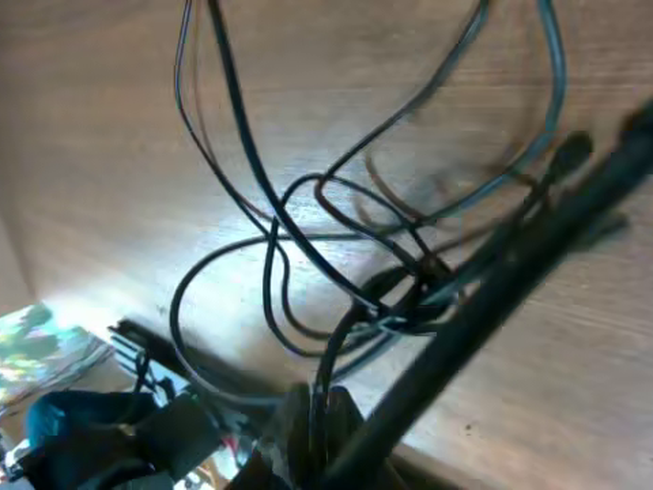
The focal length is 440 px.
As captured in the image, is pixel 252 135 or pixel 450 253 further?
pixel 252 135

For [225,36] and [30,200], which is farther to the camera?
[30,200]

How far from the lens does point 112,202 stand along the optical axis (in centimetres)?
45.5

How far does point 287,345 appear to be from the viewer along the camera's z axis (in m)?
0.347

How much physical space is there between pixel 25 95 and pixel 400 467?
21.76 inches

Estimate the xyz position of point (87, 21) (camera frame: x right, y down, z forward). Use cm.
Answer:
(-20.1, -18.8, 36.6)

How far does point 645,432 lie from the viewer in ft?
0.657

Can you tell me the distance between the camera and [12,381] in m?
2.312

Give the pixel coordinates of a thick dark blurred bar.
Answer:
(546, 225)

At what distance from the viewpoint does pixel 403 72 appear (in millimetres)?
212

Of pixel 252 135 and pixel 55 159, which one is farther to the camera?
pixel 55 159

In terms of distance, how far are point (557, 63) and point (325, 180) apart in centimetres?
13.5

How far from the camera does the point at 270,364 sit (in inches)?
14.81

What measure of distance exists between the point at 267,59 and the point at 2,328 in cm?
263.4

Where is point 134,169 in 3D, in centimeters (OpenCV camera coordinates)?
(-17.7, -6.9, 40.3)

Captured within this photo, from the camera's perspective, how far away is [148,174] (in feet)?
1.284

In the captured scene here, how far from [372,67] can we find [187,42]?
5.93 inches

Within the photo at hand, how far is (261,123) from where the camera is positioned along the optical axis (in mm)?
282
